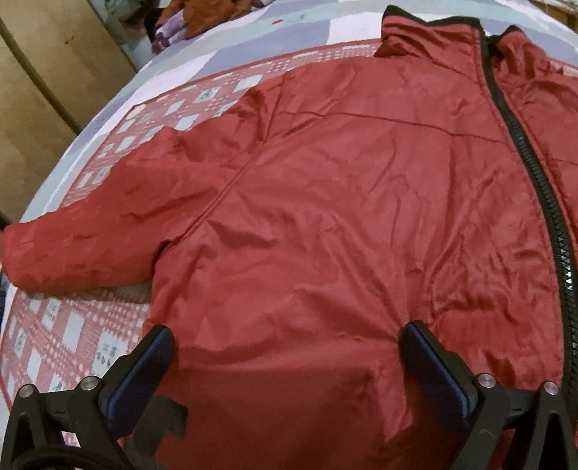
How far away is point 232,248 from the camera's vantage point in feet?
0.39

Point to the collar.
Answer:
(433, 36)

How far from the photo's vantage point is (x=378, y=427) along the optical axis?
0.216 feet

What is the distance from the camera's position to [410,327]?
80mm

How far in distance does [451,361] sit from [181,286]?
127 mm

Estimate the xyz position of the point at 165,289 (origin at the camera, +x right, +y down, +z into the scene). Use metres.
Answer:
(-0.064, 0.028, 0.110)

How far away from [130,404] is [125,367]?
0.01 metres

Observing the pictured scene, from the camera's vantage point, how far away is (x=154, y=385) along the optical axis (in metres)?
0.07

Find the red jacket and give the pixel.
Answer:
[343, 202]

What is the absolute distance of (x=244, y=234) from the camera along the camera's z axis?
11.8 centimetres

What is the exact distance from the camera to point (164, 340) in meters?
0.09

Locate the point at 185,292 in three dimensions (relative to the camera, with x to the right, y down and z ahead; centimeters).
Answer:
(-5.3, 2.9, 11.2)

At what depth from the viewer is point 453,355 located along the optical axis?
0.06 m

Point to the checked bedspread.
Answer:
[72,343]

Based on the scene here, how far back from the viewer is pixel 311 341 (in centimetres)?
9.2
